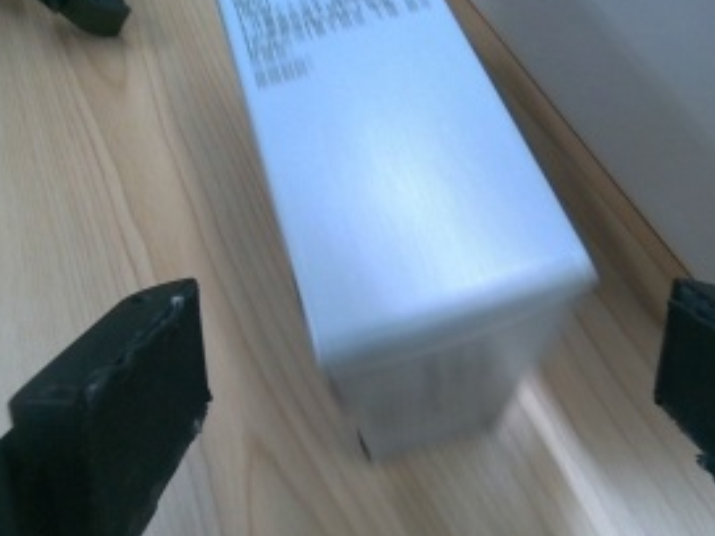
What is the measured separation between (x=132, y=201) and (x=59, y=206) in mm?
25

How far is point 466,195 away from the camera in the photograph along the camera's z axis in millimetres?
80

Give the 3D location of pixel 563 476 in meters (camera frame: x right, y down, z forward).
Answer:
(0.051, 0.052, 0.138)

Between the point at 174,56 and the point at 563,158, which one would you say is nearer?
the point at 563,158

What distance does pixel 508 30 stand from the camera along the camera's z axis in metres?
0.20

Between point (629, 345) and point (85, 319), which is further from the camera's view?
point (85, 319)

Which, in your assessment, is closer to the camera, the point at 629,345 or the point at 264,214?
the point at 629,345

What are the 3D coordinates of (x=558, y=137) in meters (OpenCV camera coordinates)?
(0.065, -0.042, 0.182)

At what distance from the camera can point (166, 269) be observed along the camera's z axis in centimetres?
17.8

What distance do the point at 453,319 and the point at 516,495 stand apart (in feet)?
0.28

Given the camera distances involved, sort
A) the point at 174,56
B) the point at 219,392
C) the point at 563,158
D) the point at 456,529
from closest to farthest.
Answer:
the point at 456,529
the point at 219,392
the point at 563,158
the point at 174,56

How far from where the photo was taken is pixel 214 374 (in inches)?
6.34

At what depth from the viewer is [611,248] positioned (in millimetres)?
163

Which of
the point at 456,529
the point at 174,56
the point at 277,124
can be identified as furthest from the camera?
the point at 174,56

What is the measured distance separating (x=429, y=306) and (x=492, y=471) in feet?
0.28

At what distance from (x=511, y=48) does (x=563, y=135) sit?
0.04 m

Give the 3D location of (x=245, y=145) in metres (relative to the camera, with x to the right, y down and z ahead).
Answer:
(-0.038, -0.041, 0.196)

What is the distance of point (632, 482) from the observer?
13.5 cm

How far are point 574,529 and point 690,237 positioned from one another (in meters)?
0.08

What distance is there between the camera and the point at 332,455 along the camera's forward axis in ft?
0.48

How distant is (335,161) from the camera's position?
8.5cm

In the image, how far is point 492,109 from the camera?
3.40 inches
